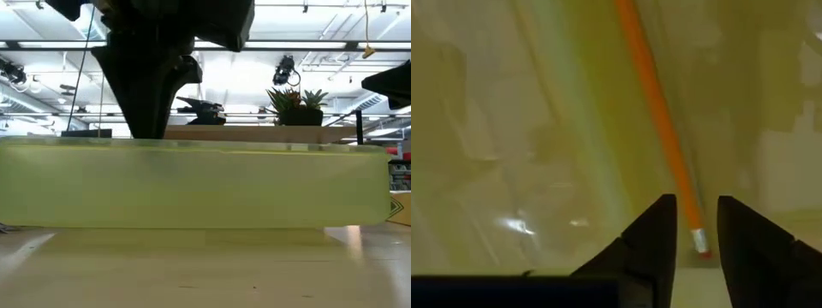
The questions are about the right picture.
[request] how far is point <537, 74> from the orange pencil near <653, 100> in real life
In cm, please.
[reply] 5.7
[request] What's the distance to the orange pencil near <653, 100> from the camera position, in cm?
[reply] 15.5
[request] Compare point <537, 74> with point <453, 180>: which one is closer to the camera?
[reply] point <537, 74>
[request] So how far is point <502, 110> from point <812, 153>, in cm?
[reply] 15.1
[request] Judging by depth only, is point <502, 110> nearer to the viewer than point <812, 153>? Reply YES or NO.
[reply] NO.
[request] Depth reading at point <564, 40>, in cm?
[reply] 15.9
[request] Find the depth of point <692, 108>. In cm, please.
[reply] 15.3
